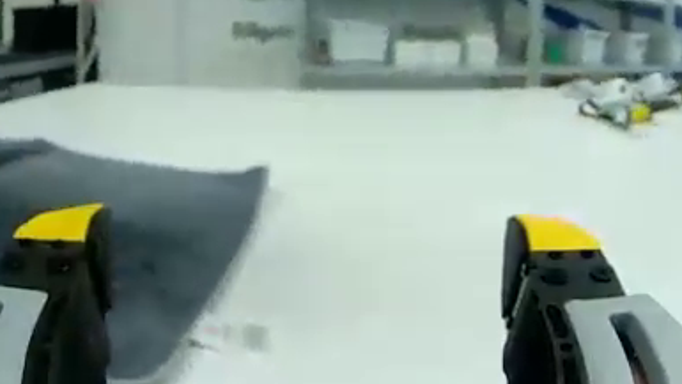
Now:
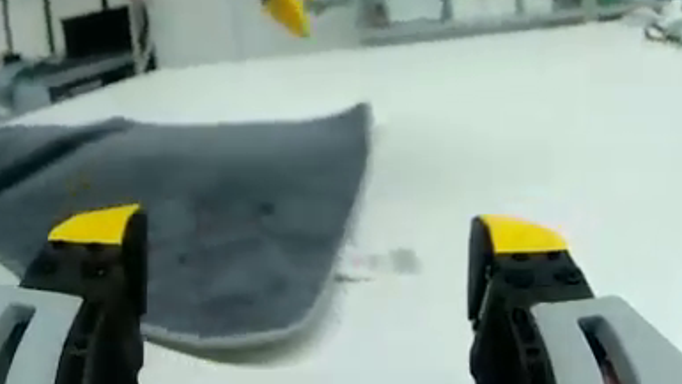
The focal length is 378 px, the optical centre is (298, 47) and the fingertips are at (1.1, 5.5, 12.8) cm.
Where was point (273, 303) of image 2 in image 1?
[133, 354]
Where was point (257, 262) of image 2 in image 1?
[130, 314]
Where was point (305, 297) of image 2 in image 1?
[161, 355]
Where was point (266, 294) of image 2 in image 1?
[129, 346]
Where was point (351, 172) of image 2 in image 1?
[231, 239]
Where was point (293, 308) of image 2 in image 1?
[150, 363]
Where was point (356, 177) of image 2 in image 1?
[234, 245]
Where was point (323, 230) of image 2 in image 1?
[190, 294]
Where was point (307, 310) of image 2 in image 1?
[159, 367]
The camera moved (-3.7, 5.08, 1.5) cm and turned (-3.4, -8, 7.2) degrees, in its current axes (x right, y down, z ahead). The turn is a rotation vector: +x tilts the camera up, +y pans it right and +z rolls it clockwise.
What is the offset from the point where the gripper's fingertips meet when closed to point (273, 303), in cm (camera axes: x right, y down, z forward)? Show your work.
In image 1: (133, 354)
Lens distortion: too large to triangulate
Estimated depth: about 14.6 cm
Right of the camera: about -1.2 cm
Down from the camera: about 11.9 cm
Offset = (right, down, depth) - fingertips = (-1.2, 11.9, 14.6) - (1.1, 5.5, 12.8) = (-2.3, 6.4, 1.8) cm
Is that point where the fingertips would close? no
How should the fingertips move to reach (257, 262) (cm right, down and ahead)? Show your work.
In image 1: (130, 314)
Lens distortion: too large to triangulate
Estimated depth: about 18.0 cm
Right of the camera: about -2.2 cm
Down from the camera: about 11.7 cm
Offset = (right, down, depth) - fingertips = (-2.2, 11.7, 18.0) - (1.1, 5.5, 12.8) = (-3.3, 6.2, 5.2) cm
Is that point where the fingertips would close? no
